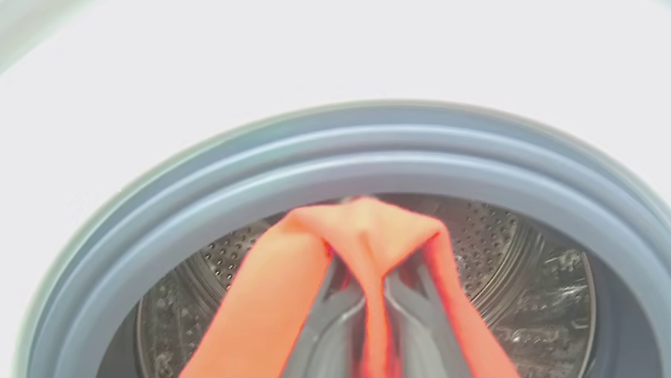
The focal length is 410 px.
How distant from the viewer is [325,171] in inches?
6.26

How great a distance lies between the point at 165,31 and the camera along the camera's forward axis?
0.15 meters

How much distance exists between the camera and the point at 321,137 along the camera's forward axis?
0.16m

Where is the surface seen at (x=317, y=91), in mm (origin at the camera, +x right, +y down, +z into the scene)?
(-6, -35, 154)

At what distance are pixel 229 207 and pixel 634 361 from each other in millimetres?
251

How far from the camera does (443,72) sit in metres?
0.15

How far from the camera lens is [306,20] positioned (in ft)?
0.48

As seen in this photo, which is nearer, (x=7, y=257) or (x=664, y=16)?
(x=664, y=16)

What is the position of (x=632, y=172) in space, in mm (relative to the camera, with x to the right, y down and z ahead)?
(120, -7, 153)

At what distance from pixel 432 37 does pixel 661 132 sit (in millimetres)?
99

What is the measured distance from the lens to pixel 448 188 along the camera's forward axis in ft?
0.52

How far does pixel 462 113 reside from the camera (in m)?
0.15

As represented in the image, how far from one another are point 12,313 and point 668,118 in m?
0.28

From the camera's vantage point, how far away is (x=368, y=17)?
145 millimetres

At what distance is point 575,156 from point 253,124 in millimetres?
125

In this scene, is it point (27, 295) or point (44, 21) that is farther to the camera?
point (27, 295)

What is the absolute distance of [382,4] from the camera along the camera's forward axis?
0.14m

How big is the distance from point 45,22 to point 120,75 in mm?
25

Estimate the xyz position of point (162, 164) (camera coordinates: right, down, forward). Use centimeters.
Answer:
(-6.6, -0.9, 16.6)

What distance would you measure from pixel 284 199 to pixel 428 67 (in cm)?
7.4
